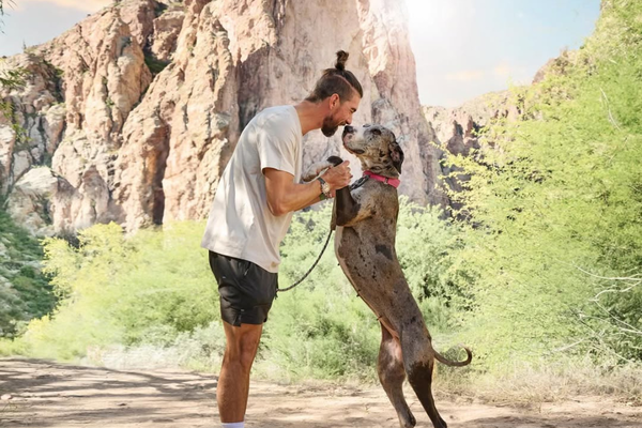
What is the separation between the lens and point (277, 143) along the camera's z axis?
311 cm

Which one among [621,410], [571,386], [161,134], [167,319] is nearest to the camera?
[621,410]

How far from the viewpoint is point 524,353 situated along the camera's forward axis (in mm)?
7910

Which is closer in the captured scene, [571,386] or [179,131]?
[571,386]

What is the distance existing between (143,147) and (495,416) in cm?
5445

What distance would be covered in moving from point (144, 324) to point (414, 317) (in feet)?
42.5

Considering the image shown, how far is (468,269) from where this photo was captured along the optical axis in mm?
10289

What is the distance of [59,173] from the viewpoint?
61.8m

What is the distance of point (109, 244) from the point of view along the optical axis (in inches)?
1860

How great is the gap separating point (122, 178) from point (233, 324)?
57337 mm

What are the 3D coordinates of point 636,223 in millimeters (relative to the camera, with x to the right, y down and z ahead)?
(3745, 108, 7520)

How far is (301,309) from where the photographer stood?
10.5m

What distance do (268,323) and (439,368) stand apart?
428cm

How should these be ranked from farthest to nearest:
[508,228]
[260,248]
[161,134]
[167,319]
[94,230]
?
[161,134], [94,230], [167,319], [508,228], [260,248]

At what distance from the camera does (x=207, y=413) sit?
6.11 meters

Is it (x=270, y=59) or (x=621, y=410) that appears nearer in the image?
(x=621, y=410)

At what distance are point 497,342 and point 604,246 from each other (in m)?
1.90

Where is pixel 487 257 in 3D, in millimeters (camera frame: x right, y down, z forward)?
(2591, 675, 9852)

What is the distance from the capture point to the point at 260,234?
317 cm

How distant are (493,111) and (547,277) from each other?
73.6 m

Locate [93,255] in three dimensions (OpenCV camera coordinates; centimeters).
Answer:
(-1734, 314, 4825)

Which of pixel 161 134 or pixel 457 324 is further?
pixel 161 134

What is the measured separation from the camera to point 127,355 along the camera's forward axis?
14.5 metres
